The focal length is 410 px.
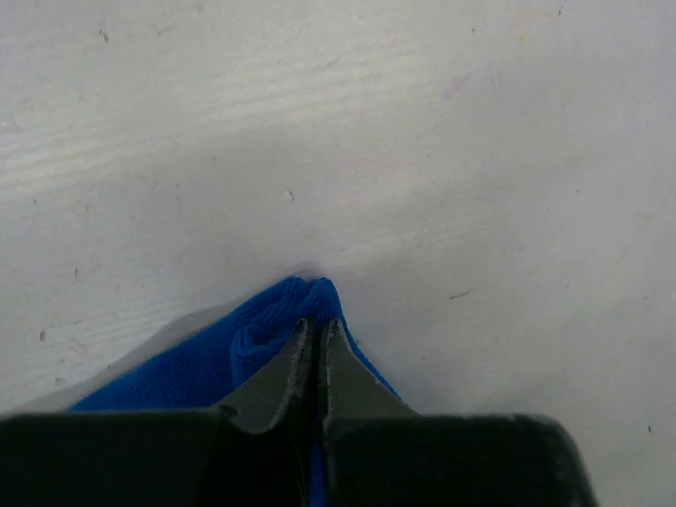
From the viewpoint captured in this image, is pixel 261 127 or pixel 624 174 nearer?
pixel 261 127

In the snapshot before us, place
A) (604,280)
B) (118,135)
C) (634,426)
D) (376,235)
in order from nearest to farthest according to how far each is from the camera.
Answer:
(118,135) → (376,235) → (604,280) → (634,426)

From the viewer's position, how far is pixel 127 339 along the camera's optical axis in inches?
5.96

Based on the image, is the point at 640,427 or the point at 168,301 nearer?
the point at 168,301

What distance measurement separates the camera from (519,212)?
171mm

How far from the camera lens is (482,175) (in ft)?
0.538

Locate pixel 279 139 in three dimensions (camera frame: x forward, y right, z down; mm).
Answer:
(146, -23, -41)

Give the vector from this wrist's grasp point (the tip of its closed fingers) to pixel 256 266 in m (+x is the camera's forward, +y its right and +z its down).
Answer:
(0.006, -0.025, -0.021)

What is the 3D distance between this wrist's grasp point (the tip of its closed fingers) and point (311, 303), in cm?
0.9

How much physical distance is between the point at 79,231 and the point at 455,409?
169mm

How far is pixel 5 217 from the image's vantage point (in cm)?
13.4

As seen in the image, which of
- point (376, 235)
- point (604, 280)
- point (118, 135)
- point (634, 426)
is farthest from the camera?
point (634, 426)

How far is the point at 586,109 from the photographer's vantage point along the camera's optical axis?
166mm

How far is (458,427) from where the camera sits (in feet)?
0.109

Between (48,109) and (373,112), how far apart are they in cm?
10.7

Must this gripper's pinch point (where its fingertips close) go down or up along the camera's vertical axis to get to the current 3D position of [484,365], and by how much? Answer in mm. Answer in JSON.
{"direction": "down", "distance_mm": 25}

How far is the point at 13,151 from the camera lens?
0.427 feet

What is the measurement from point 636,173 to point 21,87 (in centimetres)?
23.4

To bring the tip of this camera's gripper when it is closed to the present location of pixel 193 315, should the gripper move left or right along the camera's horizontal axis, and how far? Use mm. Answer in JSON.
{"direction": "left", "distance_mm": 49}

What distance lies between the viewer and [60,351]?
148 mm

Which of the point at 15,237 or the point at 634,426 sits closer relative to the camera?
the point at 15,237

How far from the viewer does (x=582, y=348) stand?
0.195 meters

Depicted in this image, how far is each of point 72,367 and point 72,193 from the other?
64mm

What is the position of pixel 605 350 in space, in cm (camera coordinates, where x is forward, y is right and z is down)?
(19.8, 12.7, 4.5)

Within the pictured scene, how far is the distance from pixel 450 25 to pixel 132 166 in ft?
0.403

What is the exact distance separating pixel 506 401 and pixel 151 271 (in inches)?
6.52

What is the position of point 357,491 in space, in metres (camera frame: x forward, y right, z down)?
(0.030, 0.001, 0.017)
